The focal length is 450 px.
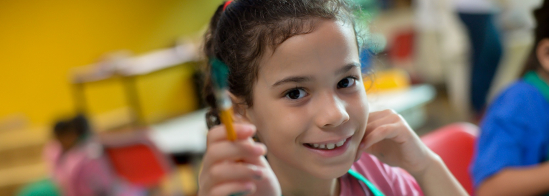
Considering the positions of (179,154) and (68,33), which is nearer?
(179,154)

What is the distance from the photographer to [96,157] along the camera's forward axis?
2.24 meters

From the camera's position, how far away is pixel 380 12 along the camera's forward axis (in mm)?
5395

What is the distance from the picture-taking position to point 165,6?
553 centimetres

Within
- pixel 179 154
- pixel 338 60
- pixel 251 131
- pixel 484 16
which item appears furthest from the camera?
pixel 179 154

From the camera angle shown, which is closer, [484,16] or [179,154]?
[484,16]

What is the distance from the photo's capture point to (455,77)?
352cm

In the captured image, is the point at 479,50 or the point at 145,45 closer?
the point at 479,50

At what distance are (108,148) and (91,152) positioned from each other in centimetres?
23

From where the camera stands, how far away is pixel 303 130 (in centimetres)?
52

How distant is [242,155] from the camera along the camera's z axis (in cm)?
42

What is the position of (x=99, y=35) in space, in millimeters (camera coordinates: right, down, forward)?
(-2052, -735, 5234)

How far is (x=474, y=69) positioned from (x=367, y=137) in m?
2.00

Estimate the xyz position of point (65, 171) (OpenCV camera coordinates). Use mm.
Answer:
(-1160, 411, 2484)

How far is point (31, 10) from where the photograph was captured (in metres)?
4.79

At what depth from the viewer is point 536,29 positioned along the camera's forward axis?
3.00 ft

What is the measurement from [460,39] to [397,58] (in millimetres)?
1264

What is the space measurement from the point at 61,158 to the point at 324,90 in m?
2.58

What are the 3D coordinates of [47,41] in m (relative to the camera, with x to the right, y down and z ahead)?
(-2.50, -0.62, 4.94)

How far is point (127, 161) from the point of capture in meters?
2.19

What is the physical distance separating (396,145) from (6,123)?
204 inches

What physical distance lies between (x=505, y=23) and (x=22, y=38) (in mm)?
4678

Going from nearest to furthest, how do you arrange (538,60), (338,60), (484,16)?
1. (338,60)
2. (538,60)
3. (484,16)
